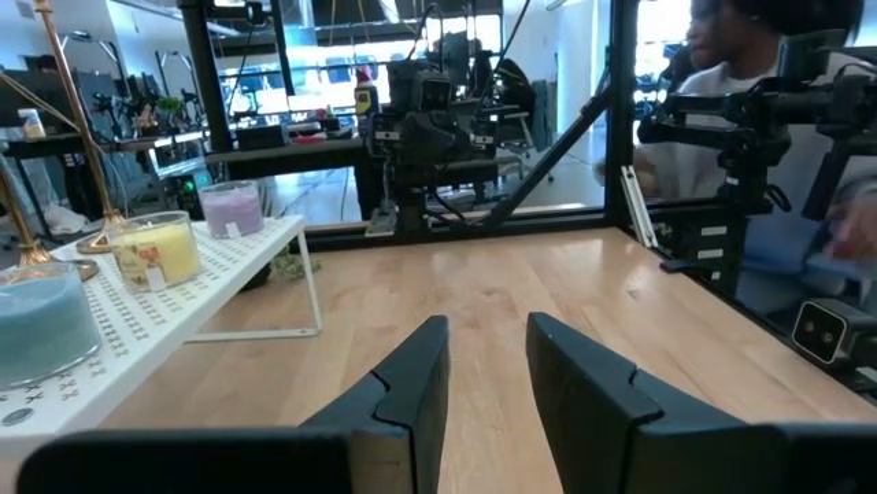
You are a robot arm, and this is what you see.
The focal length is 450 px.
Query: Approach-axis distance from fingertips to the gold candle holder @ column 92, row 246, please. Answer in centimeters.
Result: 27.4 cm
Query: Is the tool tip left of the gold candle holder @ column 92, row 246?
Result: No
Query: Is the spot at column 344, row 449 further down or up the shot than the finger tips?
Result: Down
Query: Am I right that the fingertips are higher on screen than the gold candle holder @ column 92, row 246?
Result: No
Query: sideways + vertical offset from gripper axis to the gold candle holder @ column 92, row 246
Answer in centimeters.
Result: Left: 32.5 cm and down: 7.5 cm
